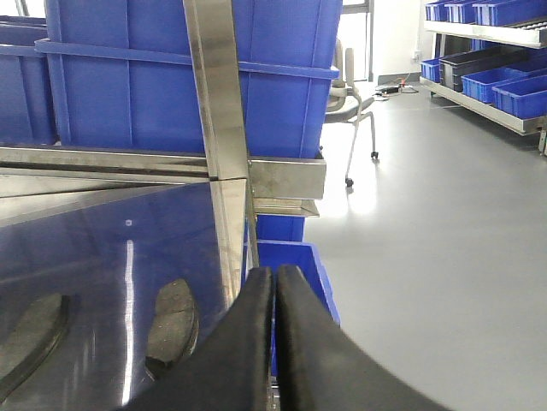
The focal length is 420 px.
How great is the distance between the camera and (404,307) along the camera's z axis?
6.862 ft

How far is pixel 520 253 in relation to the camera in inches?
96.27

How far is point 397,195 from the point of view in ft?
10.406

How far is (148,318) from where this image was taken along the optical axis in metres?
0.375

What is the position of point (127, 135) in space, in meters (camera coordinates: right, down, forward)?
(-0.253, -0.098, 0.733)

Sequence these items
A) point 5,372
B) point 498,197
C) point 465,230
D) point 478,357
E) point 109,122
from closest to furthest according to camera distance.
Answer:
1. point 5,372
2. point 109,122
3. point 478,357
4. point 465,230
5. point 498,197

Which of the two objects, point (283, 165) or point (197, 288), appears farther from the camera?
point (283, 165)

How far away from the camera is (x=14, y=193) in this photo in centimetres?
65.5

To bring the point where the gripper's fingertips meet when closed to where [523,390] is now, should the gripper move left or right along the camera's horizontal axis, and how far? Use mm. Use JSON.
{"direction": "right", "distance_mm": 907}

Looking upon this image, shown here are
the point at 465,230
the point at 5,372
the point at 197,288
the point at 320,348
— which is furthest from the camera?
the point at 465,230

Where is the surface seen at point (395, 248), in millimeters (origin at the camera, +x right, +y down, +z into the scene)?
(729, 340, 2557)

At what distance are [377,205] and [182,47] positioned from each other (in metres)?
2.541

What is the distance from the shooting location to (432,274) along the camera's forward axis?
2.311 metres

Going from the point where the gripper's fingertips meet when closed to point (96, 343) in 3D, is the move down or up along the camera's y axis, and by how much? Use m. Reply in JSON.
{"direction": "down", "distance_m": 0.095}

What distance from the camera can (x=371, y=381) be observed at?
0.217 feet

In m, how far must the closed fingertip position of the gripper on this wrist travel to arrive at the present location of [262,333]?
0.037

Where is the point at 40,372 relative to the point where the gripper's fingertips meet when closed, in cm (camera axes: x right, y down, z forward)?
(-17.9, 10.7, 20.5)

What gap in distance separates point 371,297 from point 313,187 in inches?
59.20

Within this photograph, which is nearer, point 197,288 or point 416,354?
point 197,288

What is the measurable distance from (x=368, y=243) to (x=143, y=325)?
235.7 cm

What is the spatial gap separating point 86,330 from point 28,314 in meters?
0.055

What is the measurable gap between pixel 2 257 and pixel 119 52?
35.8 centimetres

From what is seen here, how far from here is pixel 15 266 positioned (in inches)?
18.02

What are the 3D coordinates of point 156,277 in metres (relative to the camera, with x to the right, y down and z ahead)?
(-0.121, 0.088, 0.435)

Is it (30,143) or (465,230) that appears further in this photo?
(465,230)

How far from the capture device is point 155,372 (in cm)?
31.8

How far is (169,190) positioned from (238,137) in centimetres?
13.4
